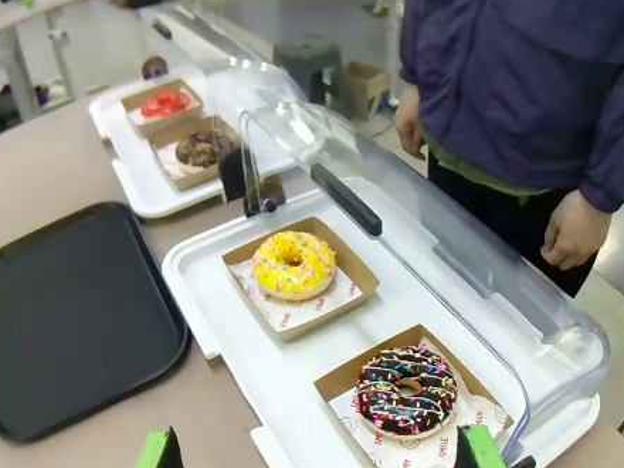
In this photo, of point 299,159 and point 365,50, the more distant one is point 365,50.
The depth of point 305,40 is 257.1cm.
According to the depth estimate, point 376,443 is 43.6cm from the camera.
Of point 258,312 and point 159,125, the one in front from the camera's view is point 258,312.
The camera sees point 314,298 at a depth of 57.4cm.
